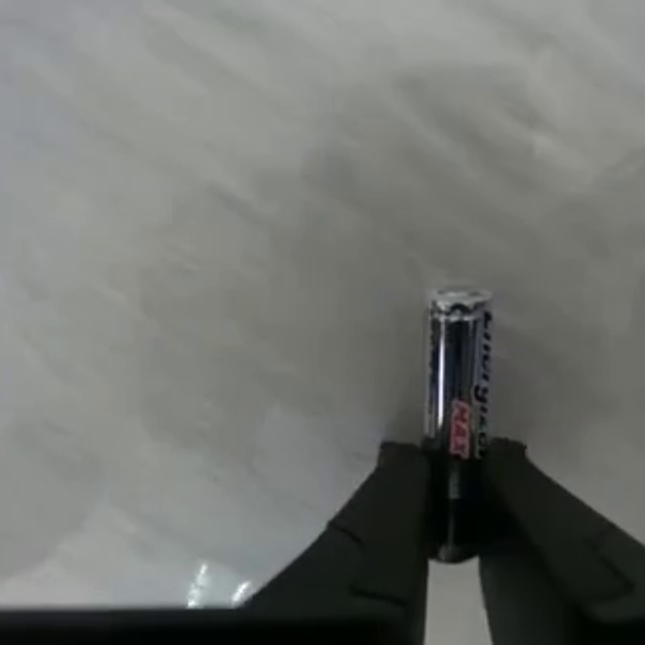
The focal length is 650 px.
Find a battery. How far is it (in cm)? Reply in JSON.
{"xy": [461, 317], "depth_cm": 9.3}
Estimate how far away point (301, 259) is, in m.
0.108
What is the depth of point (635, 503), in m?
0.115
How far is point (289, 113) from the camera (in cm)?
10.1
